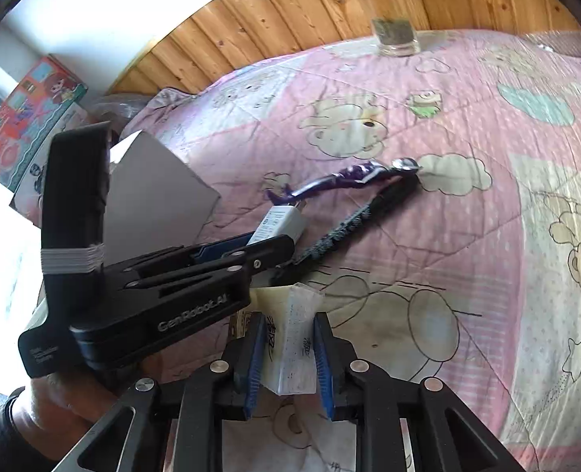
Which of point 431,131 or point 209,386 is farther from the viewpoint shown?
point 431,131

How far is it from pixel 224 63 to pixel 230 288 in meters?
0.617

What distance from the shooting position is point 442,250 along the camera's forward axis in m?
0.138

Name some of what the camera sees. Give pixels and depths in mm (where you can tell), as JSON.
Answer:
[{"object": "colourful toy box", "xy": [27, 119]}, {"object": "tissue packet", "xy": [291, 345], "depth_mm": 106}]

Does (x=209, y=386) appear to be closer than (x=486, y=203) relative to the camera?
Yes

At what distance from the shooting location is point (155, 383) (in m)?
0.063

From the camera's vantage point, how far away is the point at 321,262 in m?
0.176

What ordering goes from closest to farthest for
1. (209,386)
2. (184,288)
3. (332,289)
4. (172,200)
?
1. (209,386)
2. (184,288)
3. (332,289)
4. (172,200)

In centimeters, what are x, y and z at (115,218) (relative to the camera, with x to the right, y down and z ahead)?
(-15.5, -1.9, 18.0)

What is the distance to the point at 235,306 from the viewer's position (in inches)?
4.03

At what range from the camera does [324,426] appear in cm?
11.7

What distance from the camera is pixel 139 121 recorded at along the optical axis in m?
0.612

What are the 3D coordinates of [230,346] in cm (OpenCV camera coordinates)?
(-2.5, 4.5, 9.2)

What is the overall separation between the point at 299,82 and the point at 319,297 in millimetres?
349

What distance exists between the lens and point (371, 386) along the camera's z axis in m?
0.065

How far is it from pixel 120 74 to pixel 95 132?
0.825 metres

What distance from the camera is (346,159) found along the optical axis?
21.3 cm

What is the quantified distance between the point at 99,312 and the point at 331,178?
0.158 metres
